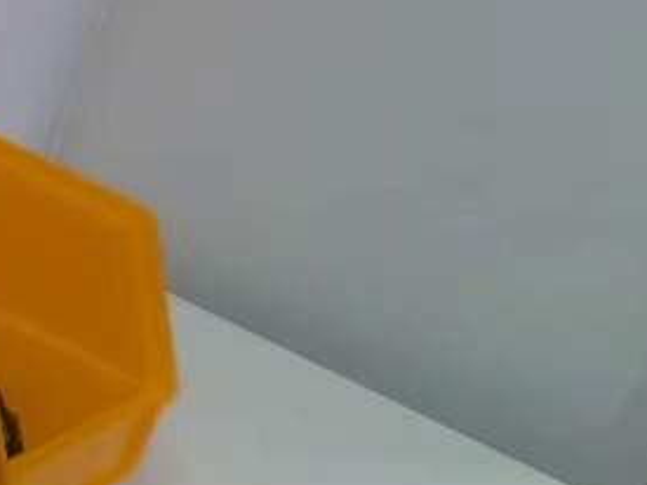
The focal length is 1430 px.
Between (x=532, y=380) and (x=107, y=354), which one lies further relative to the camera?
(x=532, y=380)

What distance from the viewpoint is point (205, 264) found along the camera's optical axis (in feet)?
3.018

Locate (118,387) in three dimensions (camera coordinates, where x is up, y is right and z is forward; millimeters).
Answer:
(-55, -77, 543)

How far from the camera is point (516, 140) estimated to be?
862 millimetres

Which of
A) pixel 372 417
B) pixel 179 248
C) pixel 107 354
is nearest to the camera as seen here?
pixel 107 354

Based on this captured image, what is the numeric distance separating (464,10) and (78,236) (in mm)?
380

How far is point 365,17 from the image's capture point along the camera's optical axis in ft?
2.852

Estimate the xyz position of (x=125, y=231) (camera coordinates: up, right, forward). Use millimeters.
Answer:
(3, -73, 541)

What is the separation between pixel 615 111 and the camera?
0.848 meters

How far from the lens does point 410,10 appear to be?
0.863 m

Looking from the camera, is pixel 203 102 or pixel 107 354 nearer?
pixel 107 354

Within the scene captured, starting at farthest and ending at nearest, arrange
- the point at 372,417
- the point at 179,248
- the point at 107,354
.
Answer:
1. the point at 179,248
2. the point at 372,417
3. the point at 107,354

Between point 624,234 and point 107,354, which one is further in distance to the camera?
point 624,234

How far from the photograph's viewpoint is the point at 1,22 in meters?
0.796

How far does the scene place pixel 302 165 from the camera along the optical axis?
2.934 ft

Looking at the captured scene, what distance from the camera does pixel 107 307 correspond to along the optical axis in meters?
0.546

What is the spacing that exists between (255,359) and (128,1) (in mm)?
237

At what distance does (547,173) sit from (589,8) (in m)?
0.098

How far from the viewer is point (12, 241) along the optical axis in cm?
55.1

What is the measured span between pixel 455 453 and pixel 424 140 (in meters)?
0.194

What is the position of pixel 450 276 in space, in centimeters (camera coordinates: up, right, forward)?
(-2.1, 7.8, 88.5)

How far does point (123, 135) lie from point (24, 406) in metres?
0.386

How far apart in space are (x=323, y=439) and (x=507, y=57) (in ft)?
0.862
